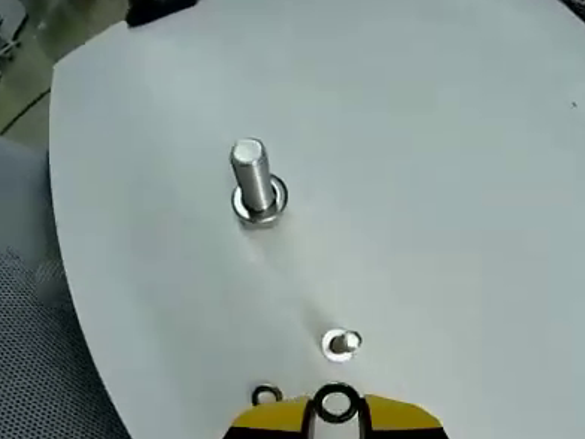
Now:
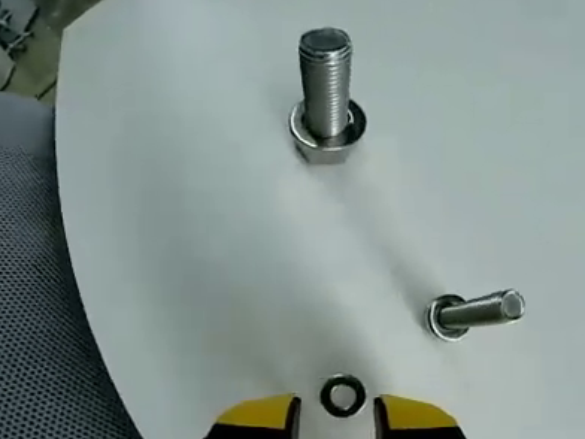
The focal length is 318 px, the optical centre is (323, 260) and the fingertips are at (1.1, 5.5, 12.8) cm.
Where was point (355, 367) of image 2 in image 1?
[284, 381]
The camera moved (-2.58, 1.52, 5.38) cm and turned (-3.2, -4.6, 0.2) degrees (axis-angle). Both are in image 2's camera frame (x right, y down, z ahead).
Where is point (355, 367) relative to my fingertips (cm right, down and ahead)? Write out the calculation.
In image 1: (284, 381)
Lens distortion: too large to triangulate
Estimated depth: about 13.2 cm
Right of the camera: about 1.4 cm
Down from the camera: about 4.7 cm
Offset = (right, down, depth) - fingertips = (1.4, 4.7, 13.2) - (1.1, 5.5, 12.8) = (0.3, -0.8, 0.4) cm
Between the fingers? yes
